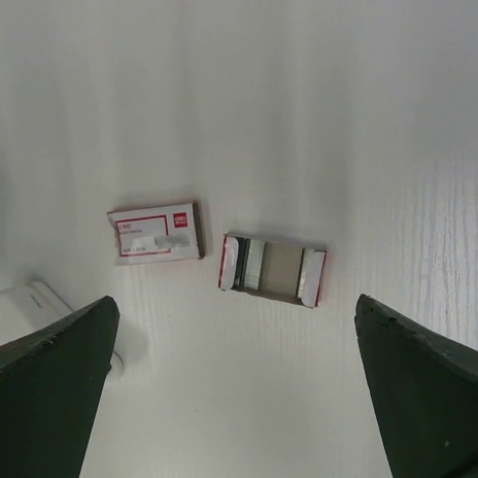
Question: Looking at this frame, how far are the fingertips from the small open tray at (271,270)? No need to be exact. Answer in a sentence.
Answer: The distance separating the small open tray from the fingertips is 127 millimetres.

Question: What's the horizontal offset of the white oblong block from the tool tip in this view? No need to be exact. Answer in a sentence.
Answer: For the fingers to line up with the white oblong block, the hand should shift 154 millimetres to the left.

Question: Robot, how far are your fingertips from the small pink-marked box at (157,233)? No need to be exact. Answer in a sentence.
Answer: Distance from the claw tips to the small pink-marked box is estimated at 150 millimetres.

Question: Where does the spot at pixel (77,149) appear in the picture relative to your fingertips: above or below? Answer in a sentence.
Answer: In the picture, the spot at pixel (77,149) is above the fingertips.

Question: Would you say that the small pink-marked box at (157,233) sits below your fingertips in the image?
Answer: No.

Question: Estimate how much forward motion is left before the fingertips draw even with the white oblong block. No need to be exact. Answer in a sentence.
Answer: Along the tool axis, the white oblong block sits beyond the tool tip by 87 millimetres.

